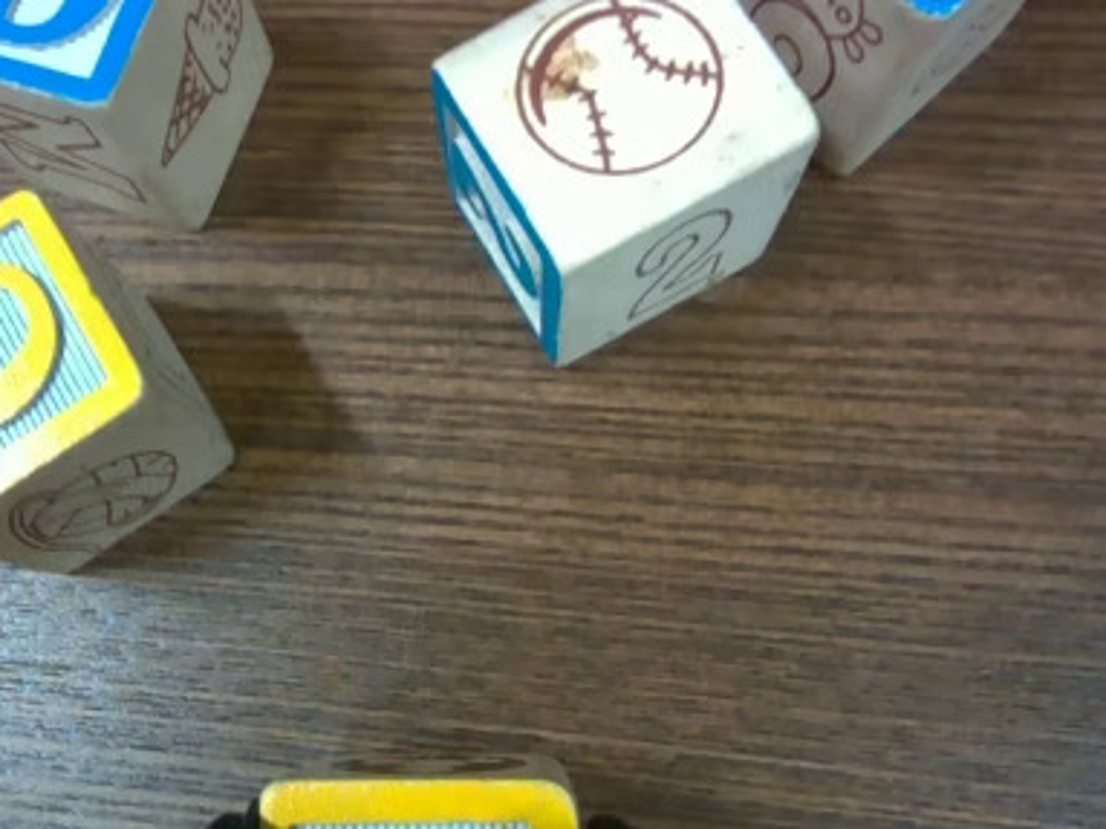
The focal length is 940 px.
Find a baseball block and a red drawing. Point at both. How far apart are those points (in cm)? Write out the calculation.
Baseball block: at (30, 405), depth ~ 9.8 cm
Red drawing: at (619, 88), depth ~ 9.7 cm
Offset in the image plane ~ 7.0 cm
Depth offset = 9.8 - 9.7 = 0.1 cm
Total distance = sqrt(offset in the image plane**2 + depth offset**2) = sqrt(7.0**2 + 0.1**2) = 7.0 cm
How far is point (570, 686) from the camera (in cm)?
11.6
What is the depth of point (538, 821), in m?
0.082
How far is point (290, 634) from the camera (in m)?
0.122
